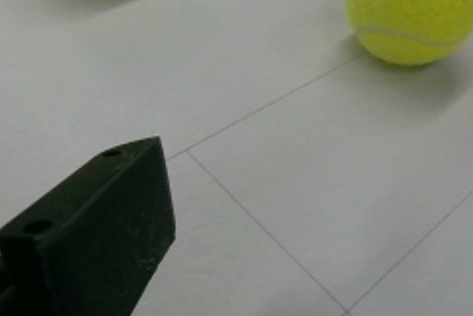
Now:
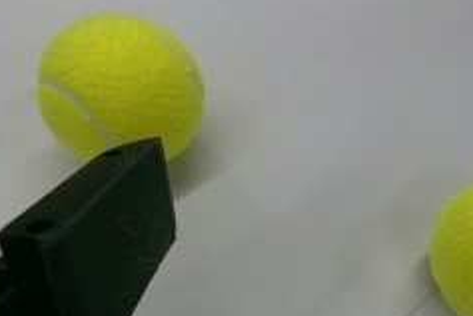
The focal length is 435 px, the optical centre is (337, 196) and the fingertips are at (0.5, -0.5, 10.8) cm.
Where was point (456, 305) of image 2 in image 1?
[369, 42]
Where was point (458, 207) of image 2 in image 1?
out of view
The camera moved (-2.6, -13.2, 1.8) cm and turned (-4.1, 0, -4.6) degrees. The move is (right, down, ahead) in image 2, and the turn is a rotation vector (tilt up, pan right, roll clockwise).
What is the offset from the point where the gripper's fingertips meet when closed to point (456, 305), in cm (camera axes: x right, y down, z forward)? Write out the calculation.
Same point in image 1: (369, 42)
Lens distortion: small
Corrected for the turn = (369, 42) rotated by (4.1, 0, 4.6) degrees = (384, 9)
Disparity in y = 9 − 305 = -296 px
Pixels from centre = 9 − 196 = -187 px
Depth = (focal length × move down − pixels from centre × move ahead) ÷ disparity = (435 × (-13.2) − (-187) × 1.8) ÷ (-296) = (-5742 − (-336.6)) ÷ (-296) = -5405.4 ÷ (-296) = 18.3 cm
Right of the camera = (x − centre x) × depth ÷ focal length = (456 − 337) × 18.3 ÷ 435 = 5.0 cm
Down from the camera = (y − centre y) × depth ÷ focal length = (305 − 196) × 18.3 ÷ 435 = 4.6 cm
From the fingertips = (right, down, depth) − fingertips = (5.0, 4.6, 18.3) − (0.5, -0.5, 10.8) = (4.5, 5.1, 7.5) cm
Would closing now pinch that exact spot? no
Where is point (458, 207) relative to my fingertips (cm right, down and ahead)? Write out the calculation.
Same point in image 1: out of view, so can't triangulate
Estimated depth ≈ 16.8 cm
Right of the camera = (x − centre x) × depth ÷ focal length = (458 − 337) × 16.8 ÷ 435 = 4.7 cm
Down from the camera = (y − centre y) × depth ÷ focal length = (207 − 196) × 16.8 ÷ 435 = 0.4 cm
From the fingertips = (right, down, depth) − fingertips = (4.7, 0.4, 16.8) − (0.5, -0.5, 10.8) = (4.2, 0.9, 6.0) cm
Would closing now pinch that exact spot? no
